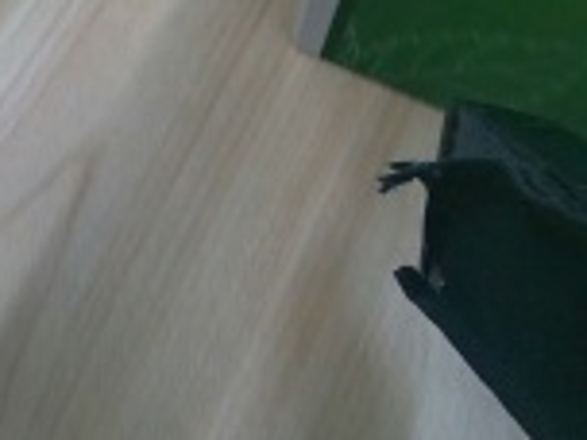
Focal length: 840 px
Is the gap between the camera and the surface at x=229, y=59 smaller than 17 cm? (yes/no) Yes
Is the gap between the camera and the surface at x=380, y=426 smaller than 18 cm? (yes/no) Yes
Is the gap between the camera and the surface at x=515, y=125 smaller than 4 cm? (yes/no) No
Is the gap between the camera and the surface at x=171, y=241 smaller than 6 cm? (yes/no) No
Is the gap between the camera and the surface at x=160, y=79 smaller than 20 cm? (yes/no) Yes
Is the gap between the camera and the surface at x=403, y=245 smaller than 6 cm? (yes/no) No
